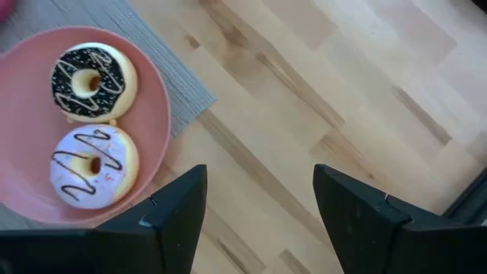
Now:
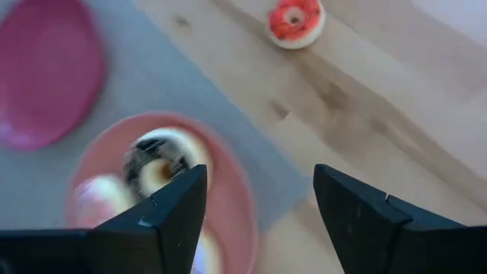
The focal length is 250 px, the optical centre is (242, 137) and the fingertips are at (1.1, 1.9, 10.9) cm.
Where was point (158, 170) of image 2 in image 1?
[87, 80]
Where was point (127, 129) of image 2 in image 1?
[54, 39]
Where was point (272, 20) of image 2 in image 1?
out of view
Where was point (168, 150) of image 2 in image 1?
[98, 61]
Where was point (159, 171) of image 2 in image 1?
[86, 81]
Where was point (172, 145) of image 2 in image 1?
[103, 59]
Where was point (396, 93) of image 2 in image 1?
[275, 39]
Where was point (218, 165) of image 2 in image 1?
[143, 82]
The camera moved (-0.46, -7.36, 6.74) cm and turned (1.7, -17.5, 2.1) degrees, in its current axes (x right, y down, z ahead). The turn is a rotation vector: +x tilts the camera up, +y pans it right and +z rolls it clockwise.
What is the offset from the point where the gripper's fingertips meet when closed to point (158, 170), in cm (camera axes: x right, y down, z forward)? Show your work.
Same point in image 1: (87, 80)
Lens distortion: small
Without the rotation = (87, 80) rotated by (-1.7, 17.5, -2.1) degrees = (177, 98)
Parallax in y = 98 - 170 = -72 px
Pixels from centre = 98 - 137 = -39 px
Depth = (focal length * move down - pixels from centre * move ahead) / parallax = (250 * (-7.36) - (-39) * 6.74) / (-72) = (-1840 - (-262.86)) / (-72) = -1577.14 / (-72) = 21.9 cm
Right of the camera = (x - centre x) * depth / focal length = (158 - 242) * 21.9 / 250 = -7.4 cm
Down from the camera = (y - centre y) * depth / focal length = (170 - 137) * 21.9 / 250 = 2.9 cm
From the fingertips = (right, down, depth) - fingertips = (-7.4, 2.9, 21.9) - (1.1, 1.9, 10.9) = (-8.5, 1.0, 11.0) cm
Between the fingers? no
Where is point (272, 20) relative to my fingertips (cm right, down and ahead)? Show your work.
Same point in image 1: out of view, so can't triangulate
Estimated depth: about 21.6 cm
Right of the camera = (x - centre x) * depth / focal length = (272 - 242) * 21.6 / 250 = 2.6 cm
Down from the camera = (y - centre y) * depth / focal length = (20 - 137) * 21.6 / 250 = -10.1 cm
From the fingertips = (right, down, depth) - fingertips = (2.6, -10.1, 21.6) - (1.1, 1.9, 10.9) = (1.5, -12.0, 10.7) cm
Between the fingers? no
